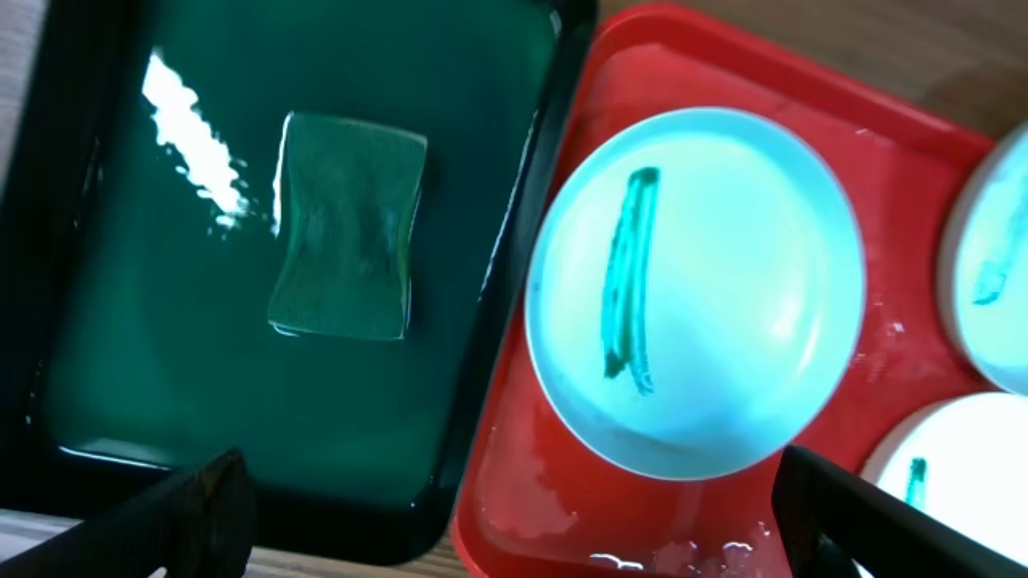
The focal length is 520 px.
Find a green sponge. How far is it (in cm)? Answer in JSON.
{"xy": [355, 161], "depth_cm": 20.7}
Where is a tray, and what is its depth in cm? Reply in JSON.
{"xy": [566, 519], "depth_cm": 27.7}
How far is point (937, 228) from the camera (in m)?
0.306
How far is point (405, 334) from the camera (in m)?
0.246
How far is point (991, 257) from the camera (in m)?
0.303
